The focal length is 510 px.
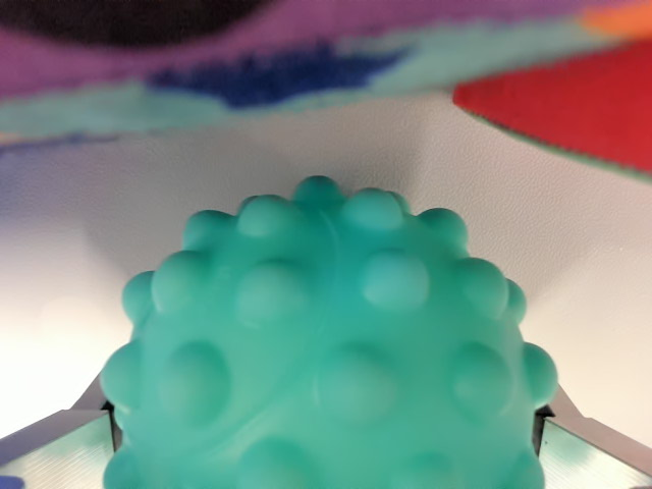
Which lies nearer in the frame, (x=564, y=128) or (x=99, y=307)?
(x=564, y=128)

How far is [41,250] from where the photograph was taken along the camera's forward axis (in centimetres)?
11.4

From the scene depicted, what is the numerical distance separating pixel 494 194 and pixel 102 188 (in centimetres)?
8.2

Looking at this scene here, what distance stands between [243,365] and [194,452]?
1.2cm

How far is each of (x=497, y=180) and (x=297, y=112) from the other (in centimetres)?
4.3

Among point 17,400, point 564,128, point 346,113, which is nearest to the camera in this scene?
point 564,128

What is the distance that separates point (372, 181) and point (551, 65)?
0.191ft

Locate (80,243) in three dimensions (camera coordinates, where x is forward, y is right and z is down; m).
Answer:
(0.113, -0.055, 0.000)

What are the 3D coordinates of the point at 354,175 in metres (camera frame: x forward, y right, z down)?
(0.107, 0.005, -0.015)

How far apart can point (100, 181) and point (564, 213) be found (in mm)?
98

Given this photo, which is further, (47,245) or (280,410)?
(47,245)

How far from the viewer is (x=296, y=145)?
10.6cm

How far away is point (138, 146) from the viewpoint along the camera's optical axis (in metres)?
0.106

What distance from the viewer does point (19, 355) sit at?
123 millimetres

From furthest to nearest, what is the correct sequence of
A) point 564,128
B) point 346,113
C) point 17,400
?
point 17,400
point 346,113
point 564,128

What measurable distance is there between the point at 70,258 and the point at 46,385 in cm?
3.5

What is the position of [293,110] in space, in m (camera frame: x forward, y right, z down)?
(0.104, -0.008, -0.027)

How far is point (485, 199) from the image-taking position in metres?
0.108

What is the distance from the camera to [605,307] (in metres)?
0.116

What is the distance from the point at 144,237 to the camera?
0.113 metres

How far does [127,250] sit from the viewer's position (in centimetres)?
11.4

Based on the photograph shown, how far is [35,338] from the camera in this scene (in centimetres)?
12.1

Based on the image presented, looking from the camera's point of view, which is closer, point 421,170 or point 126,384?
point 126,384
